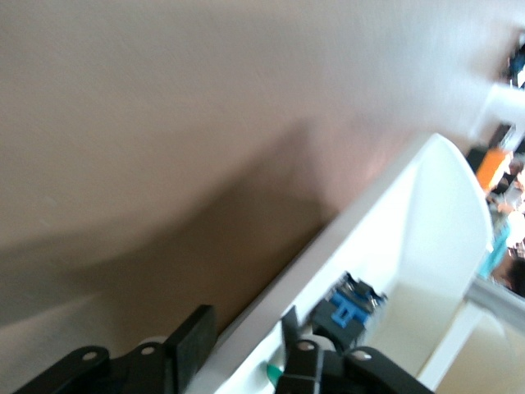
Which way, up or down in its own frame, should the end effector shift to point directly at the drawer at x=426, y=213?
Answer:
For pointing at the drawer at x=426, y=213, the required vertical shift in the gripper frame is up.
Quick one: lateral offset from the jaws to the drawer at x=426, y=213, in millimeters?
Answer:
138 mm right to line up with the drawer at x=426, y=213.
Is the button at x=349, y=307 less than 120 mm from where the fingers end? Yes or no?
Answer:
Yes.
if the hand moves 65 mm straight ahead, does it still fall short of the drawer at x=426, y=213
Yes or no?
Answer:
Yes.
